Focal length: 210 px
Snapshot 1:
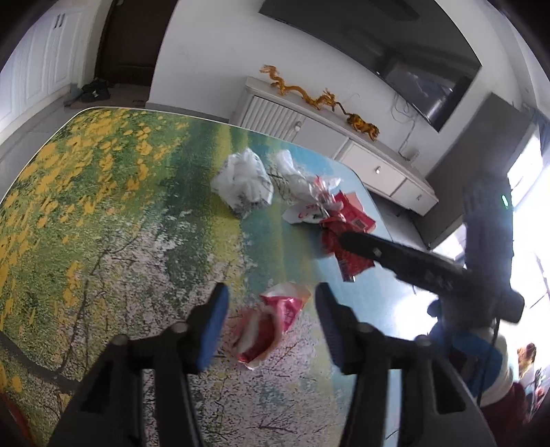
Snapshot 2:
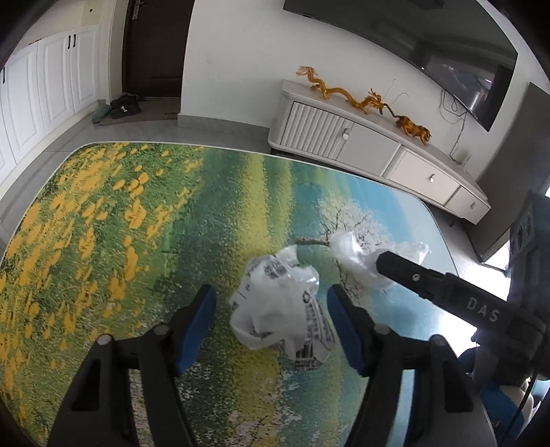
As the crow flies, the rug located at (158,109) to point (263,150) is 1.003 meters.
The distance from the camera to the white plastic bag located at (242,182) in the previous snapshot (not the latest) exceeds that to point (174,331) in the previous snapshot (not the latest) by 0.098 meters.
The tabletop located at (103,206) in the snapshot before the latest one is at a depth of 0.152 meters.
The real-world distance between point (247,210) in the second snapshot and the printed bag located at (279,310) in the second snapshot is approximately 0.126 meters.
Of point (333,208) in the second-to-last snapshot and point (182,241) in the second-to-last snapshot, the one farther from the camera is point (333,208) in the second-to-last snapshot.
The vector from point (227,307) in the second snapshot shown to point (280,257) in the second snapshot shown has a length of 0.054 meters.
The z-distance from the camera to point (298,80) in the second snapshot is 0.903 meters.
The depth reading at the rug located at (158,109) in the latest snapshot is 1.285 meters.
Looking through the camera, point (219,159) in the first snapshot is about 0.261 meters away.
